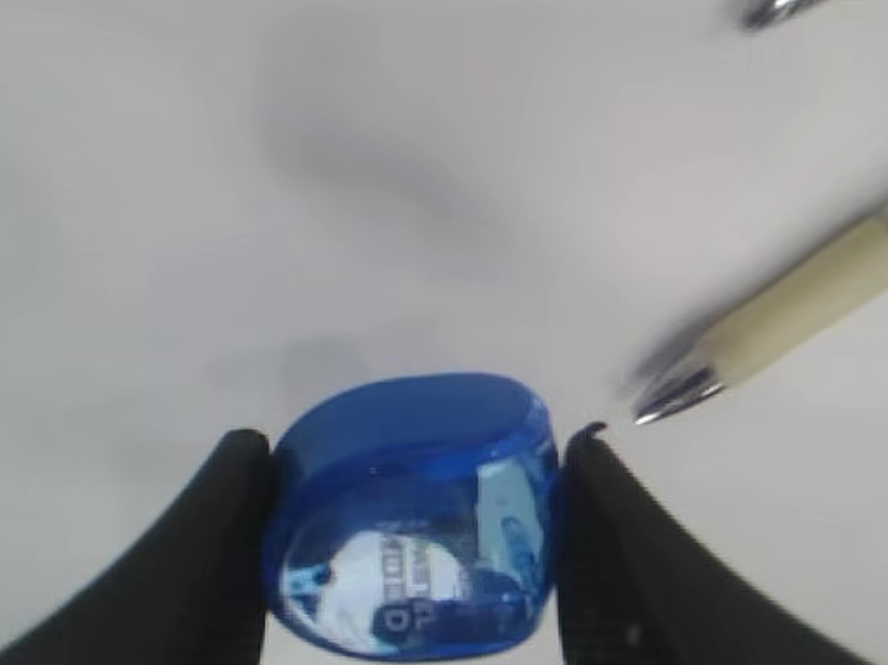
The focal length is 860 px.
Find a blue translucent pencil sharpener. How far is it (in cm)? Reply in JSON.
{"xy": [410, 548], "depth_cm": 10.2}
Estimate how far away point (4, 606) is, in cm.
17.4
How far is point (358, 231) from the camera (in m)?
0.155
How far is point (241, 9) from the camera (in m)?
0.140
